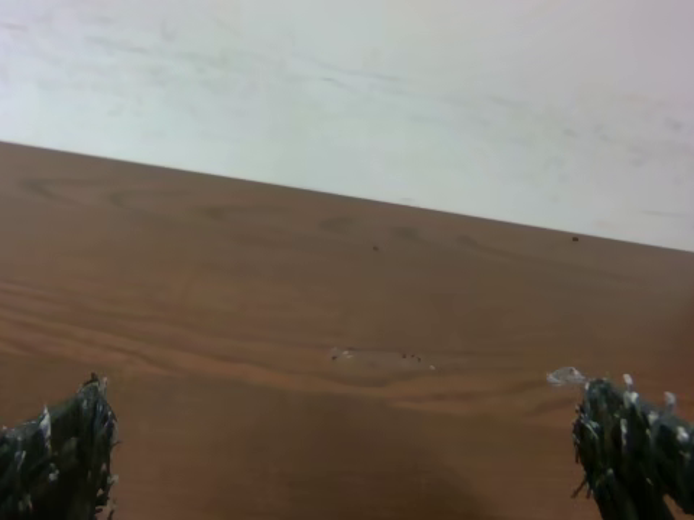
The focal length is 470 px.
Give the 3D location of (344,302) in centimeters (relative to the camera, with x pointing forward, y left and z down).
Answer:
(41.1, 0.2, 3.7)

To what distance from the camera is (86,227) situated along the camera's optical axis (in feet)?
1.445

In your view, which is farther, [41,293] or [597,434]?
[41,293]

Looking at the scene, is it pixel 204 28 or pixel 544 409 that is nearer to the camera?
pixel 544 409

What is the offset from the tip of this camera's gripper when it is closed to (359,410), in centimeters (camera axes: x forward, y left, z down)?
(21.6, -1.1, 6.5)

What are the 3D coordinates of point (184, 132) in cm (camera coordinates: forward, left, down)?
(56.5, 19.8, -15.6)

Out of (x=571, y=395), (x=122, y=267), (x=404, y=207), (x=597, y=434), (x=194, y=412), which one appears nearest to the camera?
(x=597, y=434)

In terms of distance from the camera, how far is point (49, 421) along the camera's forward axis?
7.9cm

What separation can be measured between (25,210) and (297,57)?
0.323 m

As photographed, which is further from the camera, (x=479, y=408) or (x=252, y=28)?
(x=252, y=28)

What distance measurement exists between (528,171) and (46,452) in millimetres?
599

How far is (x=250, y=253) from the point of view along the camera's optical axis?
45.2 cm

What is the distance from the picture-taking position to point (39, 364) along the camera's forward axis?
0.967 feet

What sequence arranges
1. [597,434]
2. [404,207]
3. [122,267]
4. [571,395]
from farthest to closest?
[404,207] → [122,267] → [571,395] → [597,434]

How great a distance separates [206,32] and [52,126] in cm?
23.0

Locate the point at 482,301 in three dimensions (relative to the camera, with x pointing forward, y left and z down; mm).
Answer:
(453, -129, 39)

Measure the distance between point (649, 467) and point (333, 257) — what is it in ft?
1.340

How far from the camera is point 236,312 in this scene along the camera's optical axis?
37.4cm

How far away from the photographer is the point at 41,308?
0.338 m

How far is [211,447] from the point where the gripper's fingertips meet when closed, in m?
0.203

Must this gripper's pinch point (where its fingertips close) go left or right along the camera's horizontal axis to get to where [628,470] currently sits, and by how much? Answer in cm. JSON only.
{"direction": "right", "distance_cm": 4.7}

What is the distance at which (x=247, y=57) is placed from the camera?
52.2 centimetres

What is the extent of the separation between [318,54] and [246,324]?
1.063 ft

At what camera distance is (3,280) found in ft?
1.169

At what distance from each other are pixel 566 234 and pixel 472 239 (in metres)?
0.150

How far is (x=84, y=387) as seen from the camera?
286mm

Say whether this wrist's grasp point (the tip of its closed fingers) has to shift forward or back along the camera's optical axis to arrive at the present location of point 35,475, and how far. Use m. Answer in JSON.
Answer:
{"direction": "back", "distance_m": 0.022}
